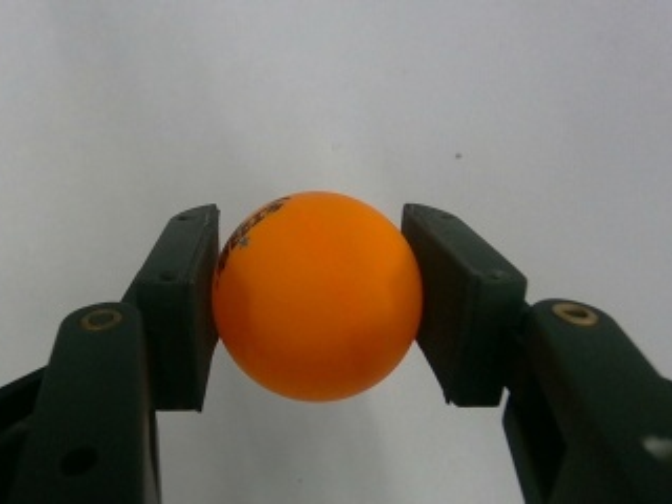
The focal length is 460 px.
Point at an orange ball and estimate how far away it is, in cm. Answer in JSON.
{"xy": [318, 280], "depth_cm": 8.7}
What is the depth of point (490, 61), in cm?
18.8
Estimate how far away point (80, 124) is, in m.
0.201
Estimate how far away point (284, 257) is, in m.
0.090
